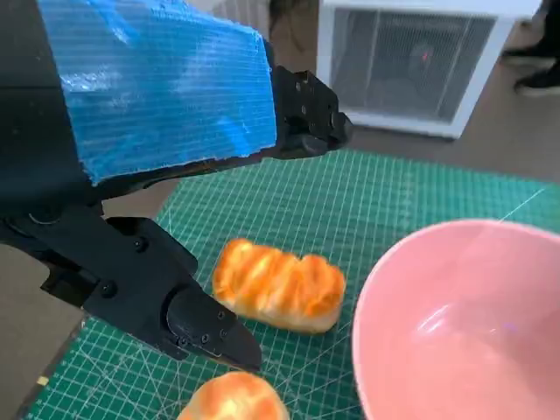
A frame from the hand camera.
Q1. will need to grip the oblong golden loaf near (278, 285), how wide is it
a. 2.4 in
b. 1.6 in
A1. a. 2.4 in

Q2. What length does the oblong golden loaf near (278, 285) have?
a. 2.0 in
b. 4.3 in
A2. b. 4.3 in

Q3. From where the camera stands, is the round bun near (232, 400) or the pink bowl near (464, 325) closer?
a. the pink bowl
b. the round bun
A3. b. the round bun

